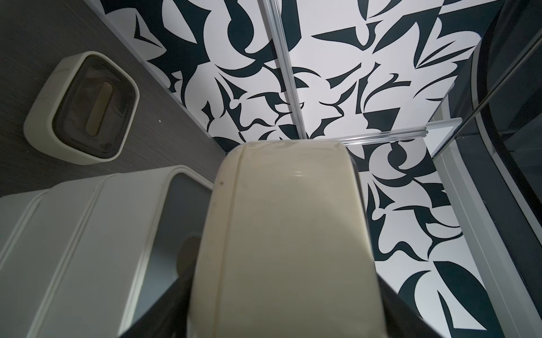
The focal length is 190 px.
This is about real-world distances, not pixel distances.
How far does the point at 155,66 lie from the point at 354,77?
63.9cm

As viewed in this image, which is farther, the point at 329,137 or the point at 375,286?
the point at 329,137

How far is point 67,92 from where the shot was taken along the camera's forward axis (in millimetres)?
322

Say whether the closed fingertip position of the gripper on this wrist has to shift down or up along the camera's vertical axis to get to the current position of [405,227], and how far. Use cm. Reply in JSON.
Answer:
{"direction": "down", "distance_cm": 17.7}

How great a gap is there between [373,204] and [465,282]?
1.092ft

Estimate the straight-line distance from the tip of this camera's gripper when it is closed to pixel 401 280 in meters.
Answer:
0.77

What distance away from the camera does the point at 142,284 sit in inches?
4.18

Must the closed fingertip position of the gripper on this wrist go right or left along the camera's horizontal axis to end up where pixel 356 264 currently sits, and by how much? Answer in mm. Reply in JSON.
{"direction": "right", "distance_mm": 29}

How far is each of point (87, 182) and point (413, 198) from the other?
918 millimetres

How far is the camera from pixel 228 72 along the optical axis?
0.62 metres

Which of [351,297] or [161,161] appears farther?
[161,161]

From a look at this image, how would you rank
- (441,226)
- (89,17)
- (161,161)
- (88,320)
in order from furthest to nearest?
(441,226)
(161,161)
(89,17)
(88,320)

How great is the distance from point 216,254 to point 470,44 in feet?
2.62

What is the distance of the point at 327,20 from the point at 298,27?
2.90 inches

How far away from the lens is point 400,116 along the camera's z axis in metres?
0.78

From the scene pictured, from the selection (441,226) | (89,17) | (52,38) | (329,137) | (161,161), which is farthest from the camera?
(329,137)

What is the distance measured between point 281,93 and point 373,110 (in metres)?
0.38

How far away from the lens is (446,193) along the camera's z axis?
0.72m

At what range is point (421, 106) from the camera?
0.73 m

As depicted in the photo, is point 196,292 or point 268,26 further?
point 268,26

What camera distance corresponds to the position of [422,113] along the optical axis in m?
0.77

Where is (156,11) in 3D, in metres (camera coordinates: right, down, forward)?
(-0.297, -0.352, 0.470)

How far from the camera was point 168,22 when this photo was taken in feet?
1.61

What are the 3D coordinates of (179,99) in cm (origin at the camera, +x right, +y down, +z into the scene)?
(-36.5, -22.6, 71.7)

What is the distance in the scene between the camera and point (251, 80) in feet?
2.13

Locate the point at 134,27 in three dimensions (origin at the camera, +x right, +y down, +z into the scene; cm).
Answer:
(-37.6, -33.5, 50.1)

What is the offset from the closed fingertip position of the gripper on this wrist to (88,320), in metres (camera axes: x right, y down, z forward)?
(-0.099, 0.028, 0.005)
